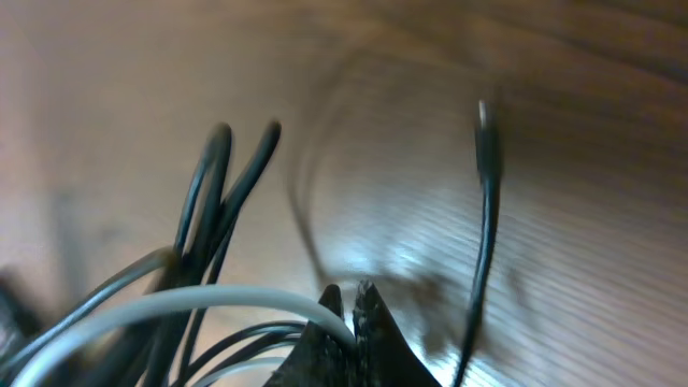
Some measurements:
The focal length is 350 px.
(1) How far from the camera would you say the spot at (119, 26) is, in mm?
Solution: 272 mm.
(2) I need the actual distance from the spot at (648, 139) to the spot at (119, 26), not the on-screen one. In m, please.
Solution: 0.34 m.
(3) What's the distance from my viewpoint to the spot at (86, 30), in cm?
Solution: 30 cm.
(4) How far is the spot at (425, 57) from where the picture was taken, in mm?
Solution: 153 mm.
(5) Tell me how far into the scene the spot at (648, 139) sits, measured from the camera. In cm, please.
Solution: 12 cm.
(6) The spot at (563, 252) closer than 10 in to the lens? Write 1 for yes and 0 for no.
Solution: 1
